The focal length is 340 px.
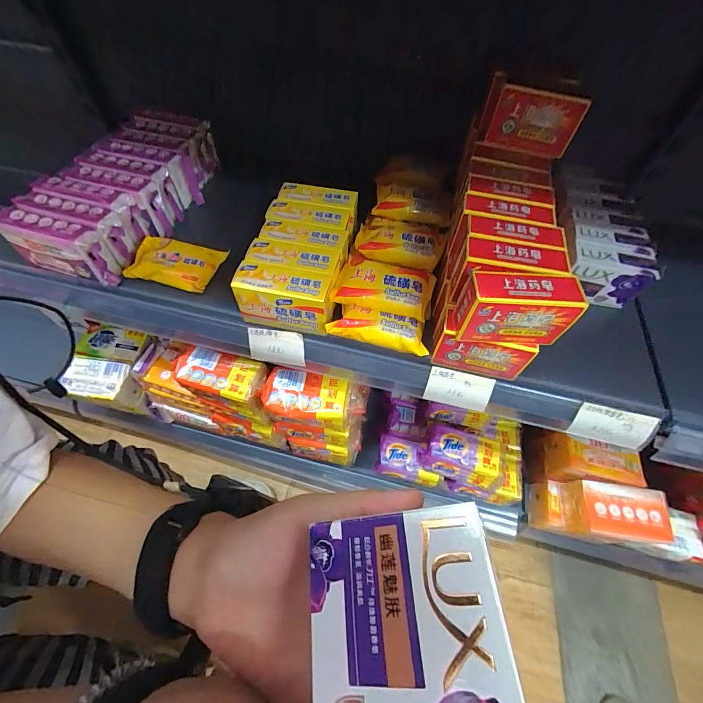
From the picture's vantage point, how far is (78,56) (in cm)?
54.9

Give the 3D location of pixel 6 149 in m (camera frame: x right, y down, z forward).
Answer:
(-0.723, -0.423, 0.722)

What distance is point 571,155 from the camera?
483mm

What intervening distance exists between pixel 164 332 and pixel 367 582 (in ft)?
1.35

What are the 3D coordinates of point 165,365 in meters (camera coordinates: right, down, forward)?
(-0.311, 0.023, 0.575)

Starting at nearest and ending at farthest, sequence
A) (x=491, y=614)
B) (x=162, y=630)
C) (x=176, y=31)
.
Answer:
1. (x=491, y=614)
2. (x=162, y=630)
3. (x=176, y=31)

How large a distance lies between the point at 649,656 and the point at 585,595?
0.12m

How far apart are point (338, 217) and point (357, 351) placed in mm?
168

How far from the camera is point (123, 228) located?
16.57 inches

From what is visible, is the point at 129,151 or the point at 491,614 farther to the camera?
the point at 129,151

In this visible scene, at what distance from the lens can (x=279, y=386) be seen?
18.10 inches

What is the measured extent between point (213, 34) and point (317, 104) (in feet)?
0.44

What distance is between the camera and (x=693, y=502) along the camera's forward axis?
0.57 metres

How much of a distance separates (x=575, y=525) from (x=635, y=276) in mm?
359

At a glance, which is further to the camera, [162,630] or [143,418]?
[143,418]

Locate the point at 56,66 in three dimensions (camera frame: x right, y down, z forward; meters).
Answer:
(-0.487, -0.471, 0.569)

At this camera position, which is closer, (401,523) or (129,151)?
(401,523)

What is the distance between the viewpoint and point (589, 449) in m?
0.53

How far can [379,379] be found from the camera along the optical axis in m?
0.41

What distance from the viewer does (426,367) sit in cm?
38.5

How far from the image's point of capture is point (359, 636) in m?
0.11

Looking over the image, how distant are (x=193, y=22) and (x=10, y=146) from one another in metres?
0.60

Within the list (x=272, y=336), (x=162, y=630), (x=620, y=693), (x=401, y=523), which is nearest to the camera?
(x=401, y=523)
